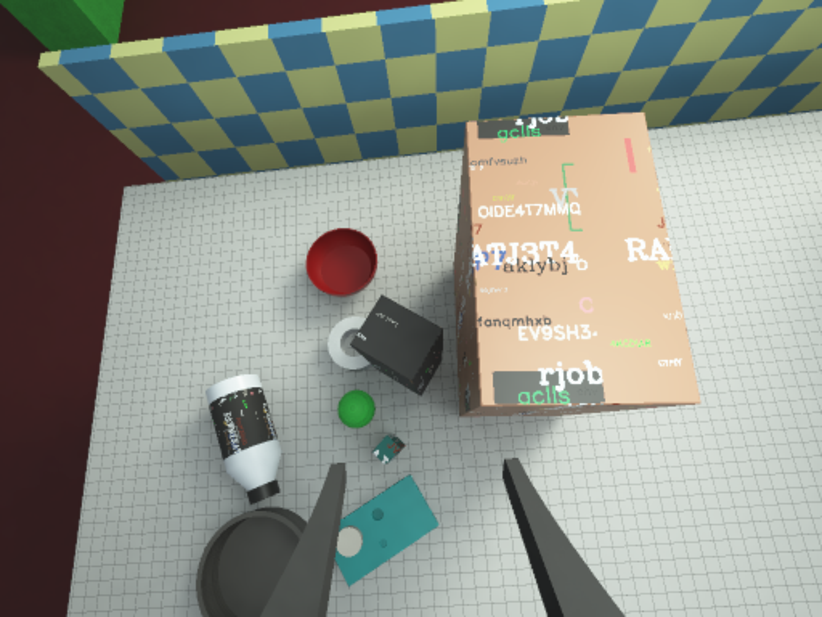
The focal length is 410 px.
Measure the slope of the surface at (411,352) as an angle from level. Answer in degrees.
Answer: 0
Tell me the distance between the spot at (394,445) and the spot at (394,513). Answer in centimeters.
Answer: 8.8
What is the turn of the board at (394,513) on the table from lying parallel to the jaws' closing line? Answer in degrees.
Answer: 31
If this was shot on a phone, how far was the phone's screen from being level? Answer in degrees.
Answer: 16
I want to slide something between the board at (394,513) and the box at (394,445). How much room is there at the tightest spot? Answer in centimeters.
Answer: 2.1
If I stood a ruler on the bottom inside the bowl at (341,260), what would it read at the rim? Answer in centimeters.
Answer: 2.4
